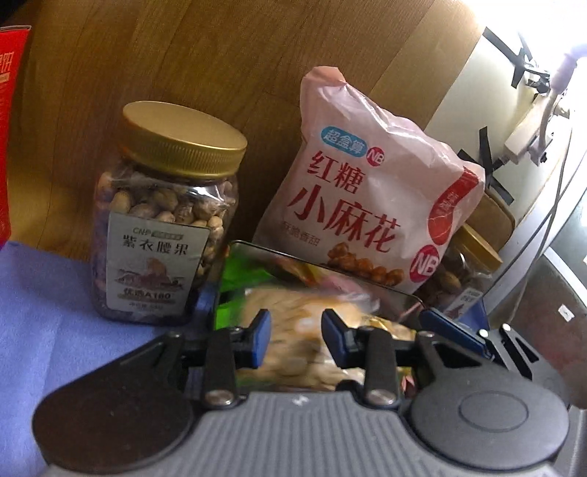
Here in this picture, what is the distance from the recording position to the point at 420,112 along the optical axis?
0.791ft

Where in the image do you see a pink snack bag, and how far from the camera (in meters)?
(366, 205), 0.210 meters

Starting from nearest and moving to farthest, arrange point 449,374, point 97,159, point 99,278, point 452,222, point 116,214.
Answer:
point 449,374, point 116,214, point 99,278, point 97,159, point 452,222

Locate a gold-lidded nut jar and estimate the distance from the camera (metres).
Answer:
[164,235], 0.146 metres

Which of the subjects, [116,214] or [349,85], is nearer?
[116,214]

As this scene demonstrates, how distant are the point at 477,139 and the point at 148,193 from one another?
0.373 meters

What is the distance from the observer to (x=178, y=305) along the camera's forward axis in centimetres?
18.9

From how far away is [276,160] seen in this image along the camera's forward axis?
0.767ft

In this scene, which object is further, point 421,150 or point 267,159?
point 267,159

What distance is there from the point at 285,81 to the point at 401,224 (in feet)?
0.516

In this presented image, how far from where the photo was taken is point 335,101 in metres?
0.180

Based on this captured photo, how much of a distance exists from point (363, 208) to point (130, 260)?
17.3 cm

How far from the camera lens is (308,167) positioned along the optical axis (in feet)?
0.655

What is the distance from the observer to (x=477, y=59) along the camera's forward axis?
0.681ft

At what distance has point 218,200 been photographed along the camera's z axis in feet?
0.518

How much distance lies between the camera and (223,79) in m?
0.176

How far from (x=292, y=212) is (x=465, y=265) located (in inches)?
8.91

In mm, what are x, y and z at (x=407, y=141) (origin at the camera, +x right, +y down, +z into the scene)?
(87, -90, 197)

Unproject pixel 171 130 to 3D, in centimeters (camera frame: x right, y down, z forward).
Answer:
(-7.0, -6.6, 12.5)
